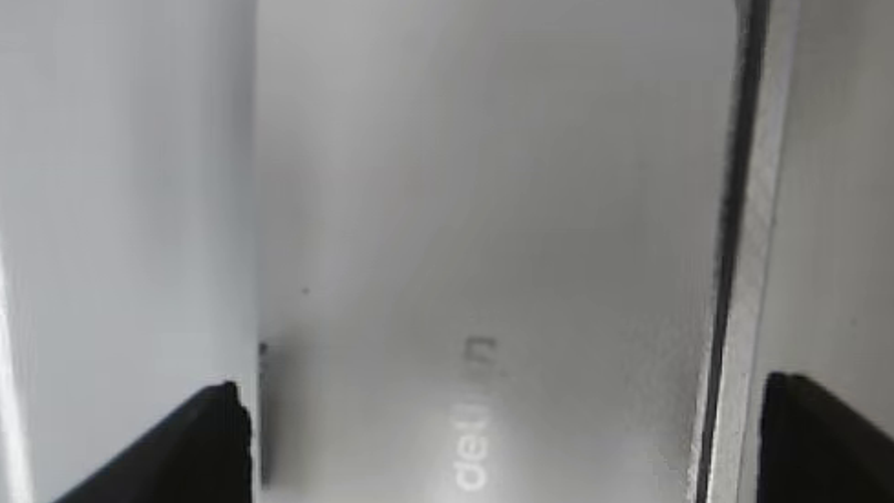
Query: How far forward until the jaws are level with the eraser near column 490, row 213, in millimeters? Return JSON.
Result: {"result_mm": 11}
